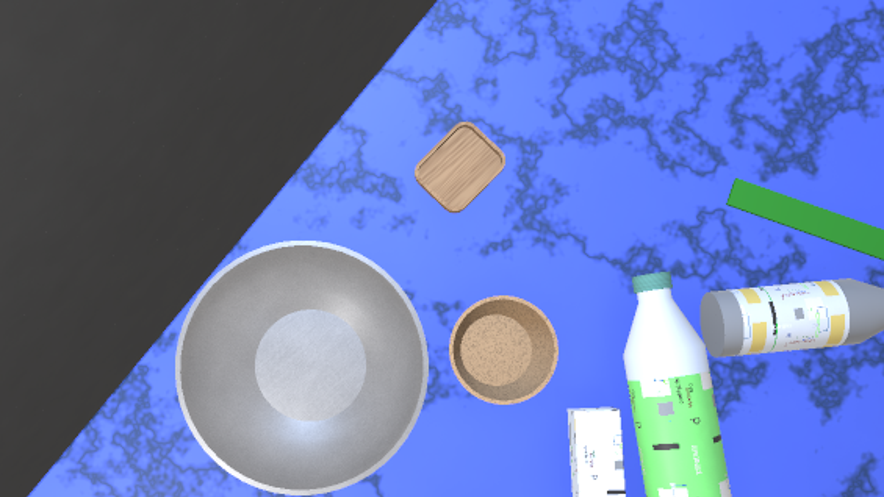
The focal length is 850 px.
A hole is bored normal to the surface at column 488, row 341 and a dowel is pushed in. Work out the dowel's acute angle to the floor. approx. 90°
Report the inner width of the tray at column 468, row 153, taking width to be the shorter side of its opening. approx. 4.8 cm
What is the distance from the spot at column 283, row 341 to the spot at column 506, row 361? approx. 18.5 cm
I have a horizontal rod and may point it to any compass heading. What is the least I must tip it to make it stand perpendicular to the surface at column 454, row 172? approx. 90°
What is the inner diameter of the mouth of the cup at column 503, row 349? approx. 7.7 cm
